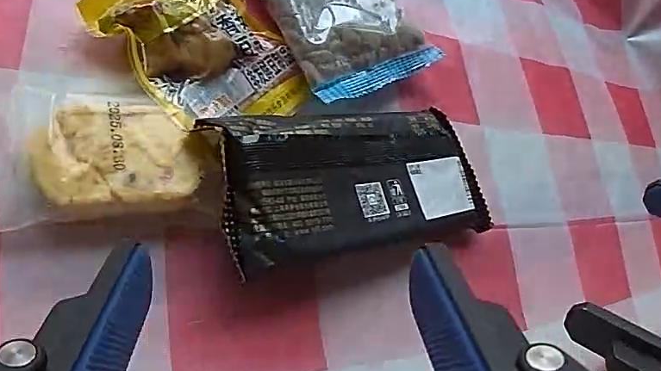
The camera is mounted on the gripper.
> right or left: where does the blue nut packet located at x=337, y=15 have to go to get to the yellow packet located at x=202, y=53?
left
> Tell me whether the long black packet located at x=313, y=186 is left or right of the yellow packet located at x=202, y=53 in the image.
right
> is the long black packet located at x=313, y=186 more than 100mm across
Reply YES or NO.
NO
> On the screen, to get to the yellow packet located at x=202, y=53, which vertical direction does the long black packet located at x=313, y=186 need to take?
up
